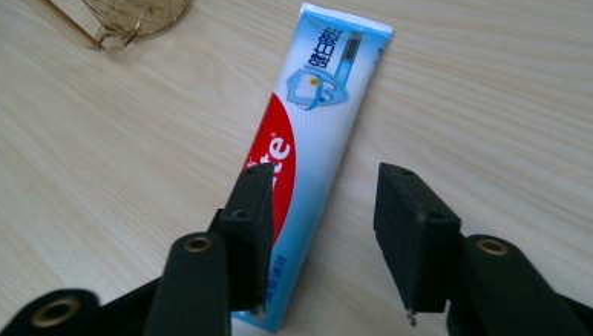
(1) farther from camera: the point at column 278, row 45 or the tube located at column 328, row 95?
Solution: the point at column 278, row 45
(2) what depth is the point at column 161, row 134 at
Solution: roughly 0.201 m
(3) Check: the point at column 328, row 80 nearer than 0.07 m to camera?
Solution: no
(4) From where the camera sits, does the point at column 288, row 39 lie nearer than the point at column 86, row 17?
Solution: yes
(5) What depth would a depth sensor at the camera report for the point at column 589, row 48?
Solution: roughly 0.185 m
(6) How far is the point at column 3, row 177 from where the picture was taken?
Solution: roughly 0.204 m
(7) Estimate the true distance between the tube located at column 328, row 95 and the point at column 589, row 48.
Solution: roughly 0.150 m
